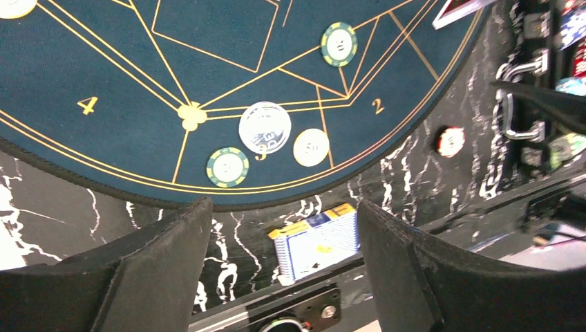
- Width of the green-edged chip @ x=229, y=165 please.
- Approximately 1.6 inches.
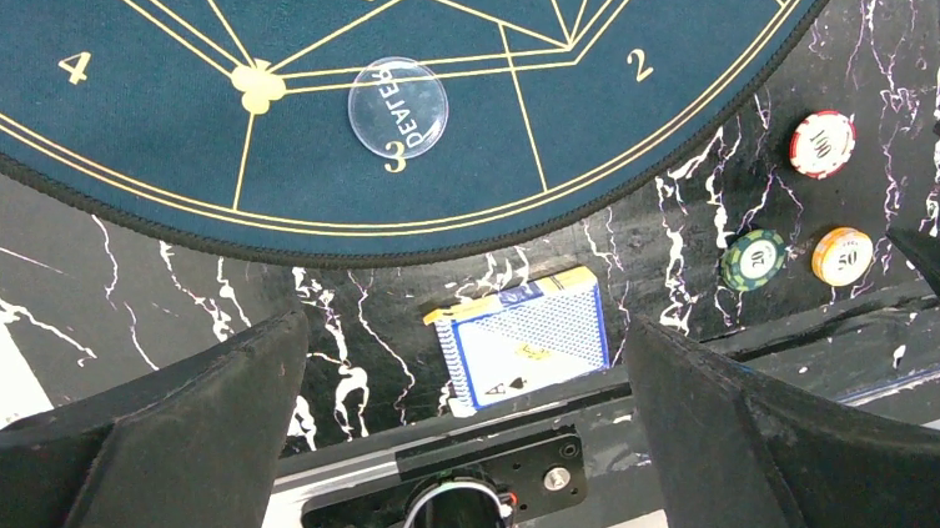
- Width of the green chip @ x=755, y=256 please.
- Approximately 1.8 inches.
